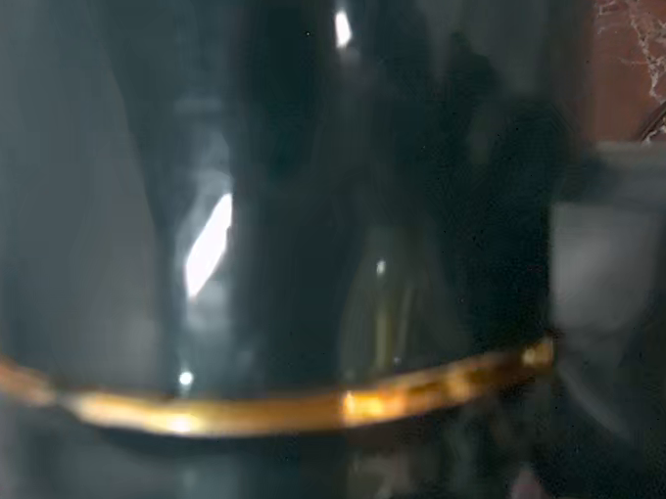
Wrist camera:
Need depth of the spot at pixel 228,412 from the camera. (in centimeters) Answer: 5.5 cm
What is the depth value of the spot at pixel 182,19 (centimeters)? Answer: 4.7 cm
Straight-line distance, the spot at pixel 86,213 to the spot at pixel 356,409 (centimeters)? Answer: 2.7 cm
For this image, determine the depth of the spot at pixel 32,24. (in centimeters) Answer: 5.1 cm
